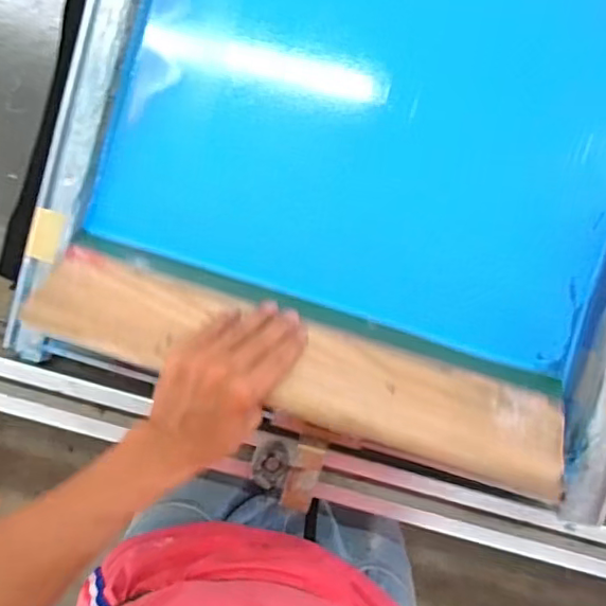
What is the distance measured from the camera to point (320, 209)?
62.4 centimetres

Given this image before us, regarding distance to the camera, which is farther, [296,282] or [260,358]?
[296,282]

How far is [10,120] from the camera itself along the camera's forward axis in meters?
0.605

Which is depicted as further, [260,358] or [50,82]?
[50,82]

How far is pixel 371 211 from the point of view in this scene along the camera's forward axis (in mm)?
618

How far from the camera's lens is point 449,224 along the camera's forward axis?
1.976 ft

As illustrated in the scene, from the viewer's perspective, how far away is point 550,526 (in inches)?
22.77

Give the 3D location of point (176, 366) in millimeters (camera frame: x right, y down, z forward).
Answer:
(-99, 49, 485)

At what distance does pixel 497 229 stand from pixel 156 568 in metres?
0.434

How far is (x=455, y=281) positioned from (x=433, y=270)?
0.90 inches

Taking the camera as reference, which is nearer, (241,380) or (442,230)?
(241,380)

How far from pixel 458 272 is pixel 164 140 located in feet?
1.022

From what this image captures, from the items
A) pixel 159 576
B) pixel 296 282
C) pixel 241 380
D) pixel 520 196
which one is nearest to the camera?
pixel 241 380

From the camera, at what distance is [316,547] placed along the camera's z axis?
62.0 cm

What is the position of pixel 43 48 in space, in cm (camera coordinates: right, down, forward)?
(-24.7, -24.3, 59.2)

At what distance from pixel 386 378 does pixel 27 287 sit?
1.141 feet

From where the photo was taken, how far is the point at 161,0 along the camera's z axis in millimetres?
582

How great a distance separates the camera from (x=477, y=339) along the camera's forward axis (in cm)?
60.3

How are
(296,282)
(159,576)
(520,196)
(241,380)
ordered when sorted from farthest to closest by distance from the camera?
(296,282)
(520,196)
(159,576)
(241,380)

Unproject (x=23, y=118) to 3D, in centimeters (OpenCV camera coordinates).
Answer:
(-27.0, -17.9, 60.1)

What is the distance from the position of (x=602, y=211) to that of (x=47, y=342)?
1.740 ft

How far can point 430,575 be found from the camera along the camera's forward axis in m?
1.408

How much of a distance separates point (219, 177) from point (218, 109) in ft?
0.208
